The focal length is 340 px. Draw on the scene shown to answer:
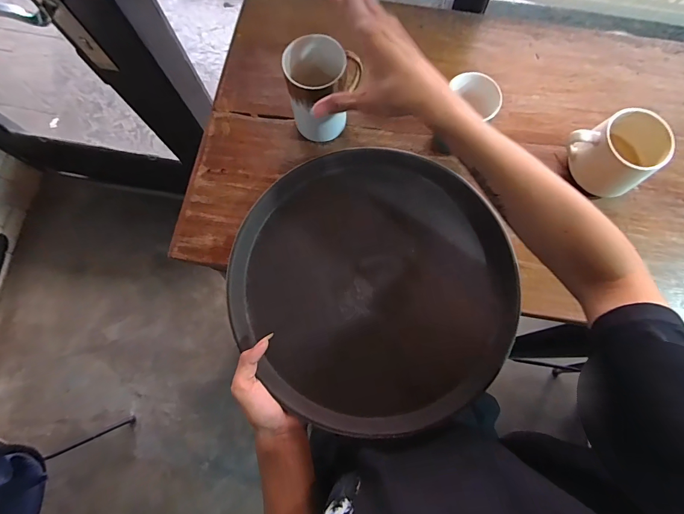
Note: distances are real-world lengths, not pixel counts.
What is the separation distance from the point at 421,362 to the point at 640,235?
1.065 feet

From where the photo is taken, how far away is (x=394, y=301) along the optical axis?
1.315ft

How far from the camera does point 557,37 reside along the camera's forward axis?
50.0 cm

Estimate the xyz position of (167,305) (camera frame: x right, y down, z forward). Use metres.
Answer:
(-0.716, 0.203, 1.426)

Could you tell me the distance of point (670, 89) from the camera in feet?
1.545

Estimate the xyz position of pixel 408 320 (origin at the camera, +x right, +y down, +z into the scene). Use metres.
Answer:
(0.077, 0.074, 0.392)

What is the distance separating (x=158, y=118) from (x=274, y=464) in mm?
934

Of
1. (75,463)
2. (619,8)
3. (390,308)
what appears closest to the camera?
(390,308)

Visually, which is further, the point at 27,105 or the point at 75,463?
the point at 27,105

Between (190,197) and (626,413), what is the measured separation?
1107 millimetres

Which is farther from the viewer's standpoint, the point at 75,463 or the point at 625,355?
the point at 75,463

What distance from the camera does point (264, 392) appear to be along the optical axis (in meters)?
0.359

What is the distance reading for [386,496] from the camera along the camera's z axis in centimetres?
28.4

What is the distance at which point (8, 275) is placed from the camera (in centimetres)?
140.6

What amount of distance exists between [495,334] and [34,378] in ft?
5.664

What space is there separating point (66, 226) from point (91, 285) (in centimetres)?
27.3

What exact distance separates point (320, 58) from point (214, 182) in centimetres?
20.0

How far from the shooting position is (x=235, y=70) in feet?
1.622

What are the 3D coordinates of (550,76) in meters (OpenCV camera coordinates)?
(0.295, -0.255, 0.484)

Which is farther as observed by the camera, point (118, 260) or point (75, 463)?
point (118, 260)

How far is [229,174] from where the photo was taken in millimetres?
455

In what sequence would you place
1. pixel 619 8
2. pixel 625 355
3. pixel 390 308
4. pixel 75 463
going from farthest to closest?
pixel 75 463 > pixel 625 355 > pixel 619 8 > pixel 390 308

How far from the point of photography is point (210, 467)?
122.4cm
